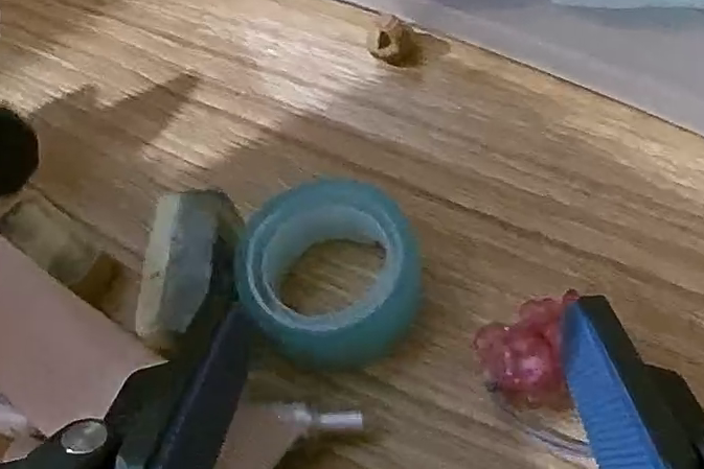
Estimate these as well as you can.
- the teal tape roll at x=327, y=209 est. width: 38 mm
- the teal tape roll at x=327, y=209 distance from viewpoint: 142 mm
